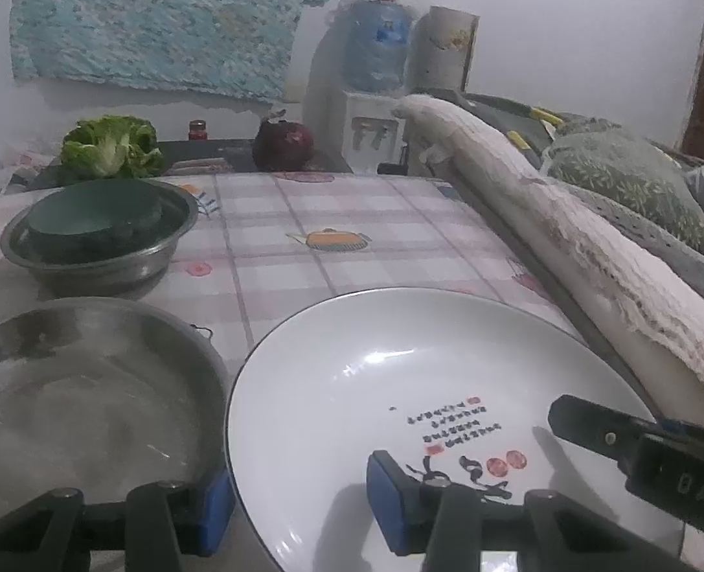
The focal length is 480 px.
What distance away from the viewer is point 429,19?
1870mm

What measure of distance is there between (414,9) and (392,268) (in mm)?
1885

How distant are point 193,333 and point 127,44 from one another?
195.8 centimetres

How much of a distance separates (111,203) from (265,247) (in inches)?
5.63

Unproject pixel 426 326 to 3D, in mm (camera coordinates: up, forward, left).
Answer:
(-18, 224, -35)

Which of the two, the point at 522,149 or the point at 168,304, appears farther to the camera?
the point at 522,149

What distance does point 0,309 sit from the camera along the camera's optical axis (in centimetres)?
30.3

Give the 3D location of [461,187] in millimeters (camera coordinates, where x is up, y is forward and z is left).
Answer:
(141, 666, -156)

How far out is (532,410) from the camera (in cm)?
20.7

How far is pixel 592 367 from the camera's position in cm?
20.7

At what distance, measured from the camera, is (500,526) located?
0.284 ft

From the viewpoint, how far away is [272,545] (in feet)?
0.414

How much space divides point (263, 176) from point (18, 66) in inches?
72.81

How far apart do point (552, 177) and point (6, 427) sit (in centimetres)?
60.8

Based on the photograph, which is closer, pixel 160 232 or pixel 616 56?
pixel 160 232

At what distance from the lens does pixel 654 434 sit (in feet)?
0.440

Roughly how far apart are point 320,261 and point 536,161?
1.349ft

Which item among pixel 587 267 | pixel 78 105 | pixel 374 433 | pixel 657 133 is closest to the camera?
pixel 374 433

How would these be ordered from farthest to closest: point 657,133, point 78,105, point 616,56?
point 657,133
point 616,56
point 78,105

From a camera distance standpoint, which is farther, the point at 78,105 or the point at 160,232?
the point at 78,105

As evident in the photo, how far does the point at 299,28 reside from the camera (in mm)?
1869

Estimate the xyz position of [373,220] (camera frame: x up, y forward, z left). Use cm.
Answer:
(6.9, 50.9, -2.3)

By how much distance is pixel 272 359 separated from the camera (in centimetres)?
18.1
